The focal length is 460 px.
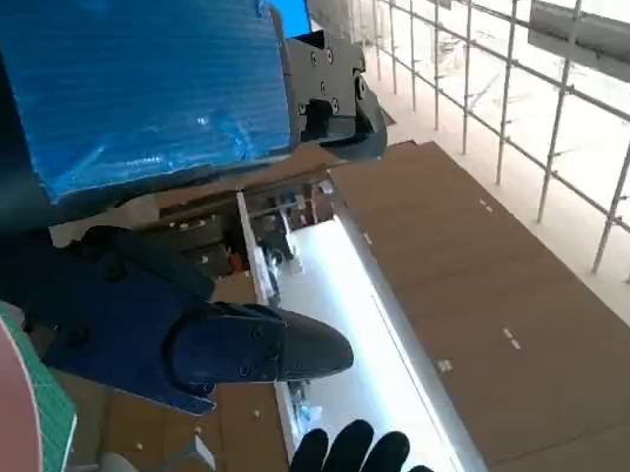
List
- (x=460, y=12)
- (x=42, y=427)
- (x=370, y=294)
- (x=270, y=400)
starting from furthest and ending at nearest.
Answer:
(x=460, y=12)
(x=370, y=294)
(x=270, y=400)
(x=42, y=427)

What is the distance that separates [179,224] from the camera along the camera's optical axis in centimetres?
347.5

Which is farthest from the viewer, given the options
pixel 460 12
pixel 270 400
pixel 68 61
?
pixel 460 12

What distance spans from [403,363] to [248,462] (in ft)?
3.350

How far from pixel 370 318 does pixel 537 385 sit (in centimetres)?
105.7

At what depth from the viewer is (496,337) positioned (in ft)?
7.312

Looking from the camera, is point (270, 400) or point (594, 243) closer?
point (270, 400)

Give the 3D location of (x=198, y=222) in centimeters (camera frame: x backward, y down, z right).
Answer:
(-347.2, -10.1, -88.7)

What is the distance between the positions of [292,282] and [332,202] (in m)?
0.810

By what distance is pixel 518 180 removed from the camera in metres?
3.621

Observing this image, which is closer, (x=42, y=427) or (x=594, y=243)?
(x=42, y=427)

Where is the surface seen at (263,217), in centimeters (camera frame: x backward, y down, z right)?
(-366.1, -14.3, -40.8)

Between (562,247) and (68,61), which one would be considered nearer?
(68,61)

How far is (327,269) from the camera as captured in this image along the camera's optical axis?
10.661 feet

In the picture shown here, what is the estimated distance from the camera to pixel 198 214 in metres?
3.578

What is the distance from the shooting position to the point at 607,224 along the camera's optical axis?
2942mm

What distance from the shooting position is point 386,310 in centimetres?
268.7

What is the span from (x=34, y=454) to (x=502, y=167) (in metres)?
3.910

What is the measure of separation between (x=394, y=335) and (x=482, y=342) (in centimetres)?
51.4

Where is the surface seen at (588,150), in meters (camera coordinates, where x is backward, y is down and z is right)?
(-3.085, -0.560, 1.799)

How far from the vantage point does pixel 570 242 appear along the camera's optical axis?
3086 millimetres

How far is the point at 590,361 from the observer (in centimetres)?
204.0

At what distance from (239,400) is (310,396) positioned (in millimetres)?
488
